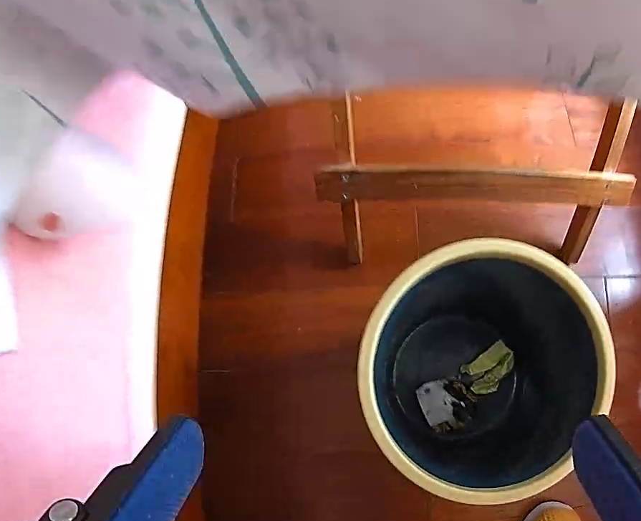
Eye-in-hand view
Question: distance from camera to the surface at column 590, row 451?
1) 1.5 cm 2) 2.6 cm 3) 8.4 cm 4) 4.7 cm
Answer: 3

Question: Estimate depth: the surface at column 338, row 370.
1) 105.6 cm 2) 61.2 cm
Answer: 2

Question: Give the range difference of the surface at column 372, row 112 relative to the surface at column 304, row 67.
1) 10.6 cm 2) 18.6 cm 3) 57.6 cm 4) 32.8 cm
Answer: 3

